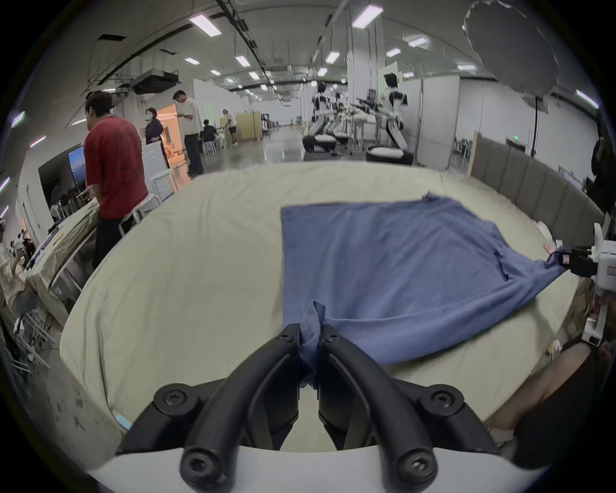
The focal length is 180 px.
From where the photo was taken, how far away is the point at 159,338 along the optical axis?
19.2 centimetres

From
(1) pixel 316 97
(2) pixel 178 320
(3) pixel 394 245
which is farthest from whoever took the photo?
(1) pixel 316 97

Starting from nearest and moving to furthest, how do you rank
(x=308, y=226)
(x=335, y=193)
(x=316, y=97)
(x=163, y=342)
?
(x=163, y=342)
(x=308, y=226)
(x=335, y=193)
(x=316, y=97)

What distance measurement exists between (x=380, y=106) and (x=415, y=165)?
171.5 centimetres

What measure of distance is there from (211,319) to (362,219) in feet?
1.25

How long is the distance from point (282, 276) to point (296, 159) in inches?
133.29

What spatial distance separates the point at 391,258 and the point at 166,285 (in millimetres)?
432

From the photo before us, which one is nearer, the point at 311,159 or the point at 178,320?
the point at 178,320

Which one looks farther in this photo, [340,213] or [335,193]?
[335,193]

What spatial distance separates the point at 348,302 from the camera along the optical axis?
0.25 m

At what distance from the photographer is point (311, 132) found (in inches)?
134.65

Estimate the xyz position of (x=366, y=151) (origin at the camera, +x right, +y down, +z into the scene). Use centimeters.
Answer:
(90.2, -147.5, 248.6)

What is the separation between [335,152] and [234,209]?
3.46m

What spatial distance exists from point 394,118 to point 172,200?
2.69m

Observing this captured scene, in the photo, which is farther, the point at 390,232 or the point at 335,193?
the point at 335,193

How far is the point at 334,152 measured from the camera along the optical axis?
3289 millimetres

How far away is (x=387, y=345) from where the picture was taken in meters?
0.14

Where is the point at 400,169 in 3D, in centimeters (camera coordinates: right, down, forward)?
(51.5, -43.4, 87.7)

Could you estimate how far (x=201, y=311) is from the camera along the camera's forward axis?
238 mm

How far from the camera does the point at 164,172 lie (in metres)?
1.50

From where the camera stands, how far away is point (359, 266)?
0.998 feet

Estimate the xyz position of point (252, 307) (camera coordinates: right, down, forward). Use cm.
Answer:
(-8.1, 8.8, 24.7)

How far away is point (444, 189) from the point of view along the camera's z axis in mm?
661
